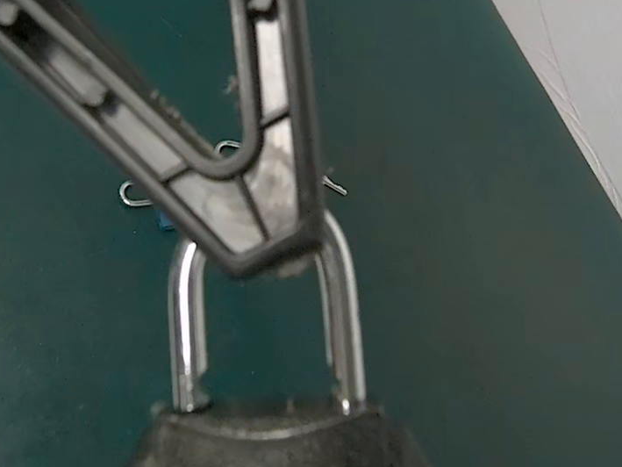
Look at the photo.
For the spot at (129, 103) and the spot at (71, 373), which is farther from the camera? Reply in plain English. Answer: For the spot at (129, 103) versus the spot at (71, 373), the deeper object is the spot at (71, 373).
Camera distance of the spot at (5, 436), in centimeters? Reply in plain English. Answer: The distance from the camera to the spot at (5, 436) is 34.5 cm.
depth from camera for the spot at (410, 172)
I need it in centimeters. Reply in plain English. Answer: The spot at (410, 172) lies at roughly 54.5 cm from the camera.
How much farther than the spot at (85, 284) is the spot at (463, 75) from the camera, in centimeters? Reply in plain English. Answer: With the spot at (85, 284) set to zero depth, the spot at (463, 75) sits at 24.1 cm.
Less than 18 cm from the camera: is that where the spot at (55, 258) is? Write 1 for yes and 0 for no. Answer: 0
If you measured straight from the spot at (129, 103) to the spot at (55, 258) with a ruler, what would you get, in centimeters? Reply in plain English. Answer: As the crow flies, the spot at (129, 103) to the spot at (55, 258) is 34.4 cm.
